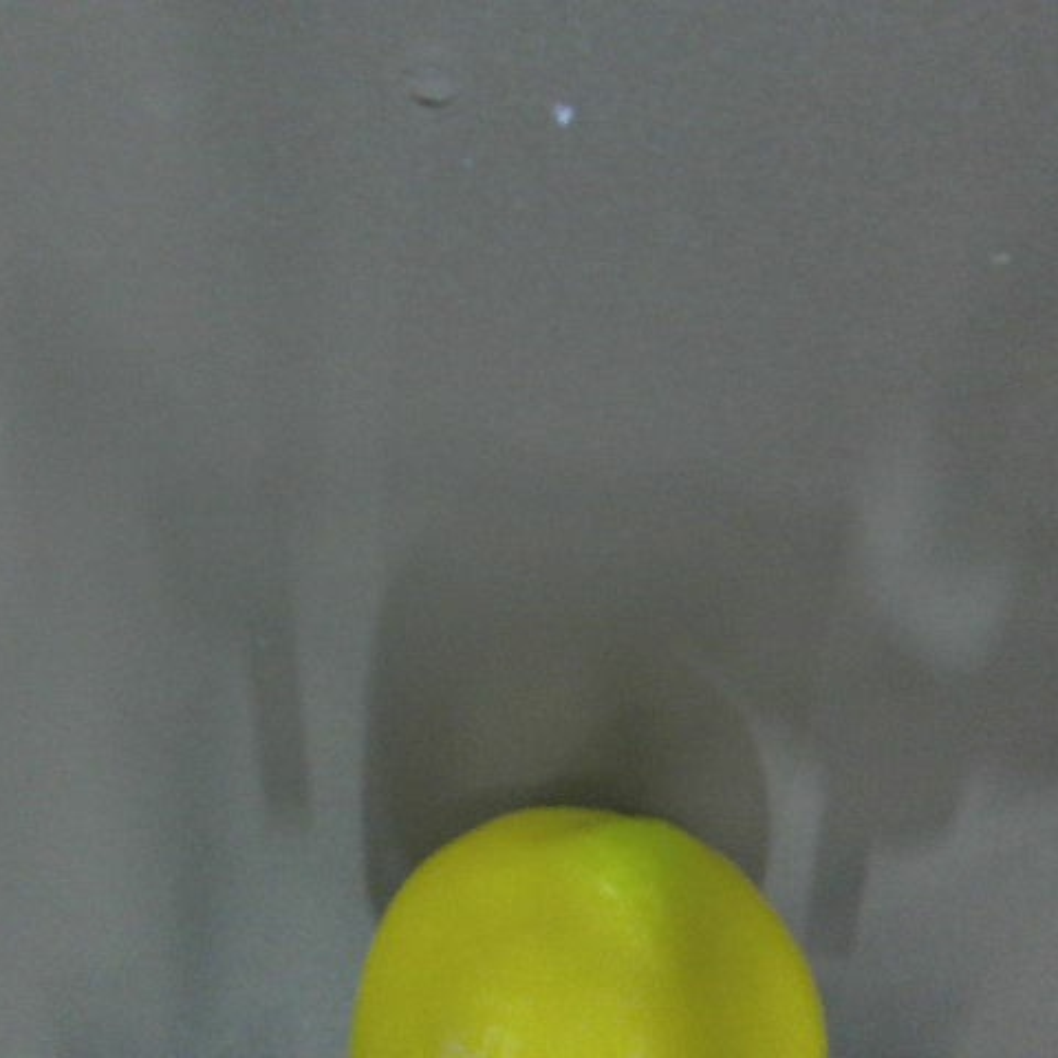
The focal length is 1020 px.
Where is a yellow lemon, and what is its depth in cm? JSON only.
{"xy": [567, 931], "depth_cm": 11.6}
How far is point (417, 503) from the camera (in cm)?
14.1
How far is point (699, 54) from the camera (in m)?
0.118
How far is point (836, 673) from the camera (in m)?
0.144
